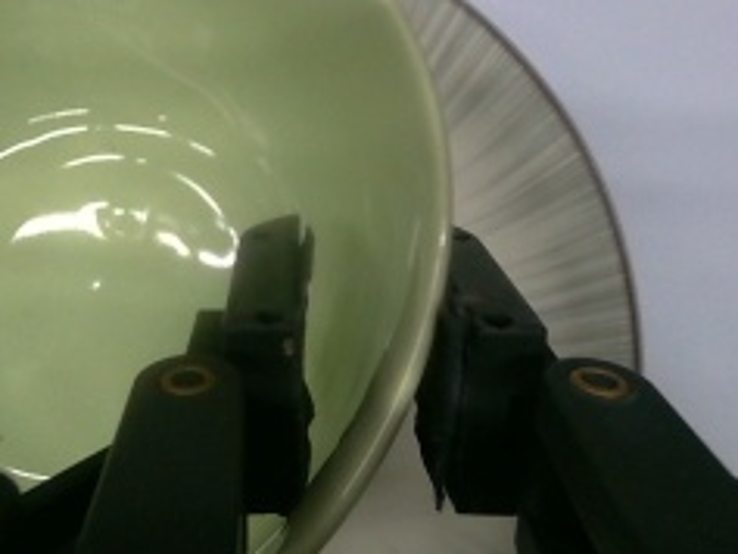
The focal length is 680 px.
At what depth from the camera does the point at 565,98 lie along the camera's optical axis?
0.177 m

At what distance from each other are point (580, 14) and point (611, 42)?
0.037 feet

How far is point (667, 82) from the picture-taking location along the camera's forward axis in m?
0.181

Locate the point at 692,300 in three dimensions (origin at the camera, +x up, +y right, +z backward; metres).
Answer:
(-0.005, 0.073, -0.164)

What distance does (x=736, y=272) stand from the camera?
0.547 feet

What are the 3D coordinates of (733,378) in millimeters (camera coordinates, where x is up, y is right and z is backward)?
(-22, 79, -159)

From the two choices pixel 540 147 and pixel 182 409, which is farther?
pixel 540 147

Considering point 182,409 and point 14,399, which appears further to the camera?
point 14,399

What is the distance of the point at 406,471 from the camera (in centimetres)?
13.7

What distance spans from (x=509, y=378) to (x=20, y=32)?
0.099 metres

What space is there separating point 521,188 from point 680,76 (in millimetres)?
70

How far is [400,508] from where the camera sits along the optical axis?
0.439ft

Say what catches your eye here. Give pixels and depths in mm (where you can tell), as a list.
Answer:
- pale green bowl (17, 185)
- ribbed white saucer (546, 200): 140 mm

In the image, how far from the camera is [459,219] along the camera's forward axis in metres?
0.152

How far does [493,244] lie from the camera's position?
0.147 metres

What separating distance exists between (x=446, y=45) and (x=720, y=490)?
11.3 cm

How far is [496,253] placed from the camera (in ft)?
0.479

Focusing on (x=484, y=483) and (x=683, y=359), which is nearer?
(x=484, y=483)
